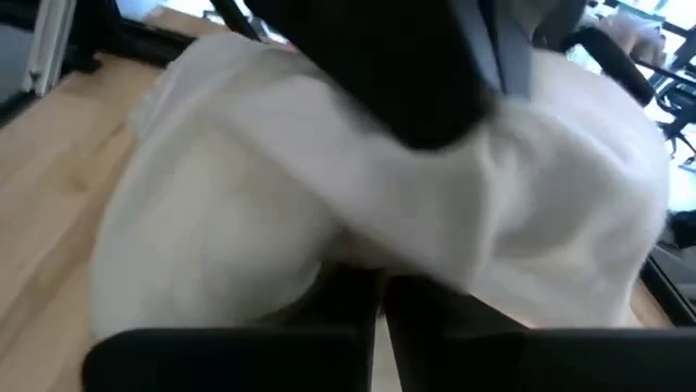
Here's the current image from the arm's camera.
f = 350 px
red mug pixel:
can't see any red mug
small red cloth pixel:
not in view
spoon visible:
nope
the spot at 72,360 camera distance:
21.2 cm
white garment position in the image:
348,256
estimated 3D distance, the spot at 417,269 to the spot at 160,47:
50.9 cm
